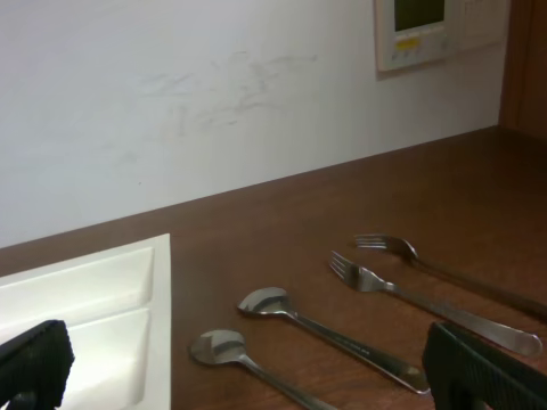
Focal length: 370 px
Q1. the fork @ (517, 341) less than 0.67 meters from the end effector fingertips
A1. yep

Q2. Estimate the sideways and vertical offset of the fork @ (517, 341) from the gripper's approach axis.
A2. 0.207 meters right, then 0.138 meters down

